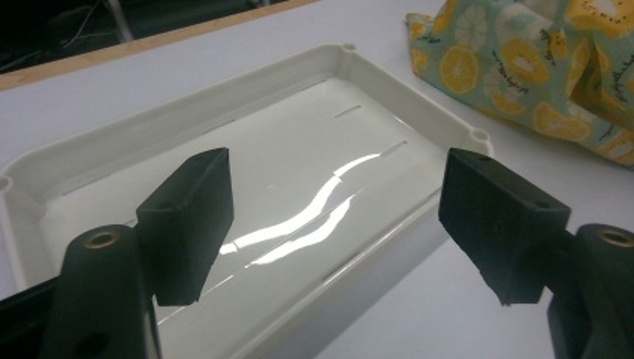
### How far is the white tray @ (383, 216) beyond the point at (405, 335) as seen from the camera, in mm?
Behind the point at (405, 335), at a greater camera distance, sits the white tray @ (383, 216), by 55 millimetres.

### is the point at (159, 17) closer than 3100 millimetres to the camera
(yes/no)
yes

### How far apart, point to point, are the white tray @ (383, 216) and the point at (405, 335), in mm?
The straight-line distance between the white tray @ (383, 216) and the point at (405, 335) is 88 millimetres.

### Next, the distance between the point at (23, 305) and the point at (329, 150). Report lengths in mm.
The point at (329, 150) lies at a distance from the point at (23, 305) of about 251 millimetres.

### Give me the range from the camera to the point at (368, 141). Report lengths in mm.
In this image, the depth of the point at (368, 141) is roughly 308 millimetres.

